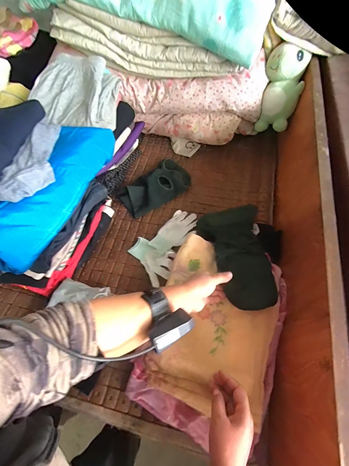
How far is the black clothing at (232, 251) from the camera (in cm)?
55.0
